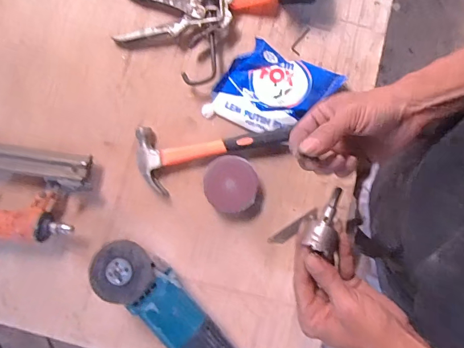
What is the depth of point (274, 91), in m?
0.576
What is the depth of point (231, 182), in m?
0.546
